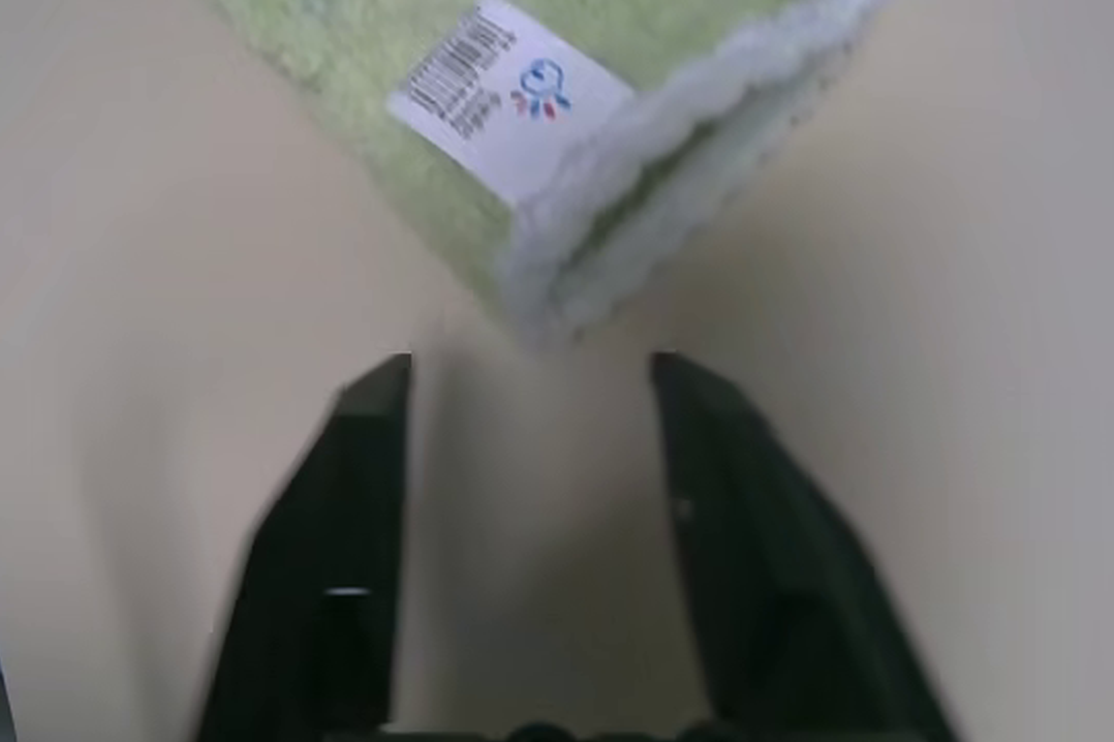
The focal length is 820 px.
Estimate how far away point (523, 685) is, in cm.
14.5
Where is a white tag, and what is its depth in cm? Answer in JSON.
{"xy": [505, 98], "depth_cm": 16.6}
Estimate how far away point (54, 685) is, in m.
0.18
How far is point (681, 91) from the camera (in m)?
0.14
